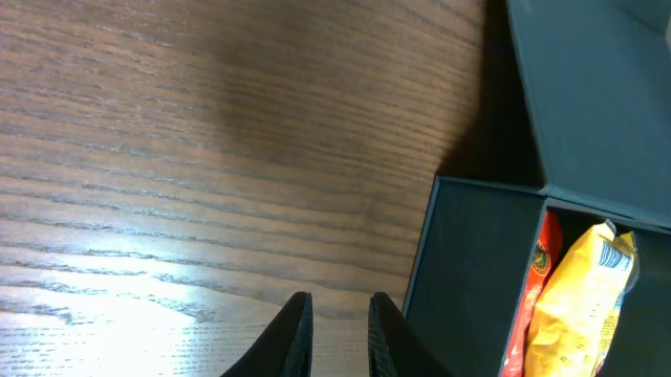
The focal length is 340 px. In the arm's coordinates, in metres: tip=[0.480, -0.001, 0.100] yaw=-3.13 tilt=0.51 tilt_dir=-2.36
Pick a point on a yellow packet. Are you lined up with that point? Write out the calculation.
Yellow packet: pixel (588, 279)
Spot straight below the gripper: (266, 228)
Offset right in the image ≈ 0.205 m
Offset up in the image ≈ -0.040 m
Image right, in the arm's axes = (cos(yaw), sin(yaw)) = (cos(-3.13), sin(-3.13)) = (-1.000, -0.012)
Image up, in the arm's axes = (-sin(yaw), cos(yaw)) = (0.012, -1.000)
Move = offset right * image right + offset up * image up = 0.205 * (-1.000, -0.012) + (-0.040) * (0.012, -1.000) = (-0.205, 0.038) m
New position = tip + move = (0.480, -0.001) + (-0.205, 0.038) = (0.275, 0.037) m
Length of the move = sqrt((-0.205)^2 + 0.038^2) = 0.208 m
Lined up (within 0.02 m)? 0.208 >= 0.02, so no
